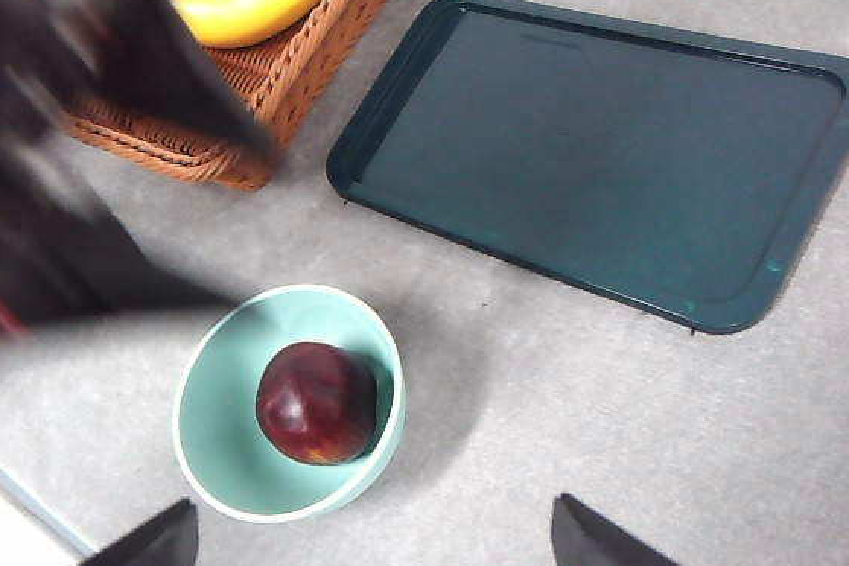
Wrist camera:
Q1. If one sentence says the basket located at [279, 75] is not left of centre and another says the basket located at [279, 75] is not right of centre, which sentence is correct, the second or the first?
A1. the second

Q2. Someone directly behind the camera, looking where it looks, wants to face the teal bowl located at [235, 469]. Should they turn right or left?
A2. left

Q3. If the camera pans steadily, which direction, left or right, keeps the teal bowl located at [235, 469] in view the longest?
A3. left

